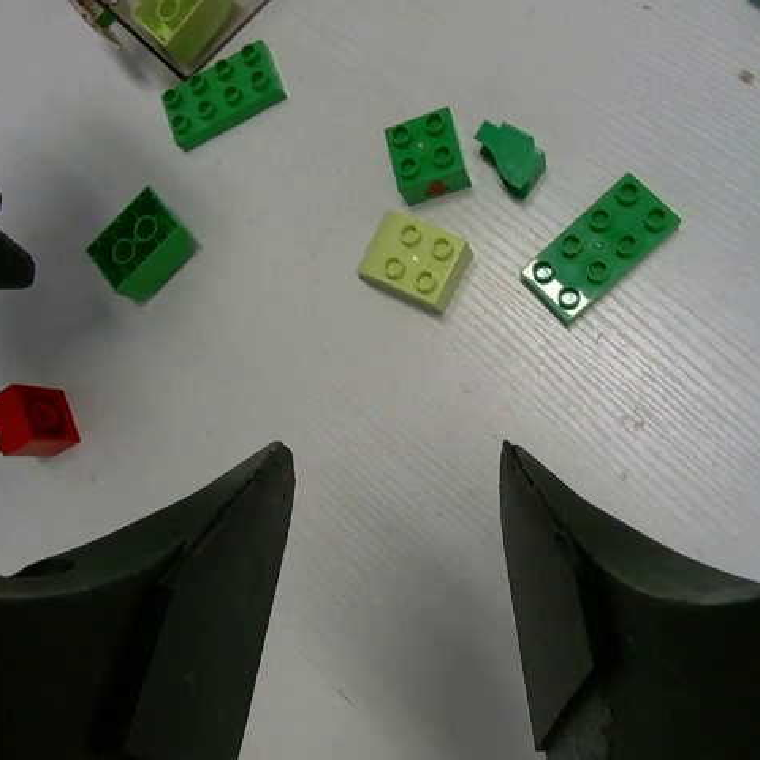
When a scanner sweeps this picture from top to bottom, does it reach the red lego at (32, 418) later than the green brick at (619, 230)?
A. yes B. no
A.
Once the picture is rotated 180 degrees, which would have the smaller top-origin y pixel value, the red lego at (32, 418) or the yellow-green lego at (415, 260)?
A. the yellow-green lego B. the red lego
B.
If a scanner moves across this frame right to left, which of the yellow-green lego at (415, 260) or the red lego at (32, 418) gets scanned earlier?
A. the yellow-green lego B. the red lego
A.
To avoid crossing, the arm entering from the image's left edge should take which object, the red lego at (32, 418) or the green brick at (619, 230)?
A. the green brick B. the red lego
B.
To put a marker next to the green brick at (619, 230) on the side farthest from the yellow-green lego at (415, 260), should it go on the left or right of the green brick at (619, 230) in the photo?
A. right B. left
A.
